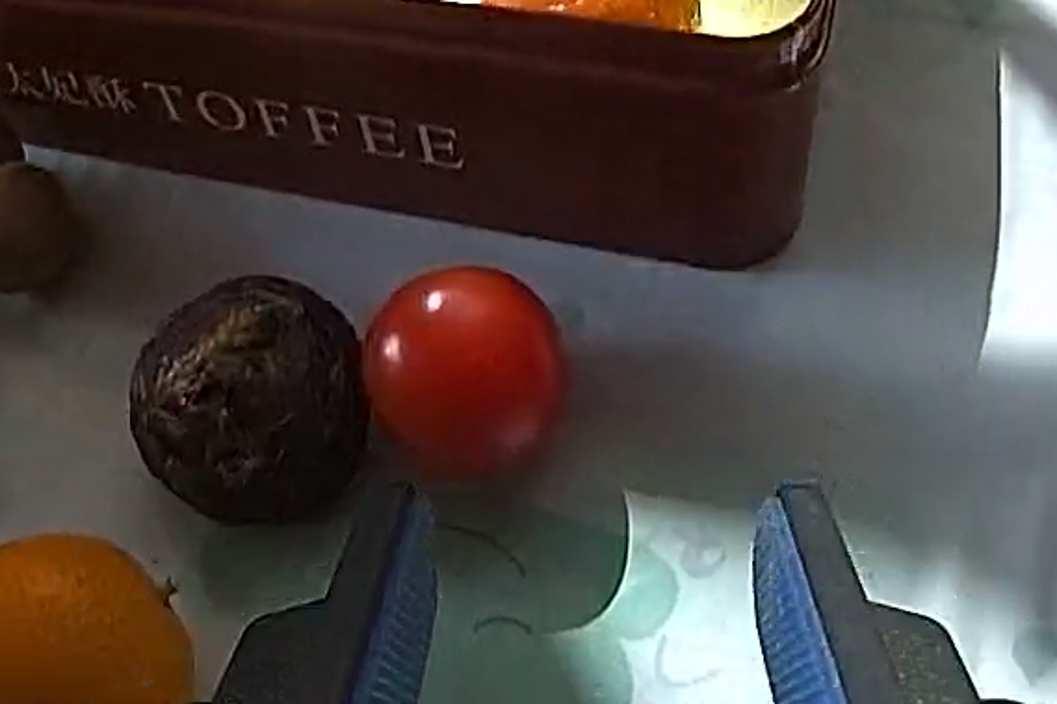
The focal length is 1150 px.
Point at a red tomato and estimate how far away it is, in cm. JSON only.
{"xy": [459, 359], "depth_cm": 15.7}
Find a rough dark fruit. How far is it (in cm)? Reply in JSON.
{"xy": [251, 418], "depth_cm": 15.6}
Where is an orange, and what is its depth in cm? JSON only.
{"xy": [45, 652], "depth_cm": 12.5}
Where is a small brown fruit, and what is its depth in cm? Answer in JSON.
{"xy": [15, 233], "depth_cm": 18.4}
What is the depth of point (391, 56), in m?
0.173
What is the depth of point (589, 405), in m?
0.180
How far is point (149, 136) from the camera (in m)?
0.206
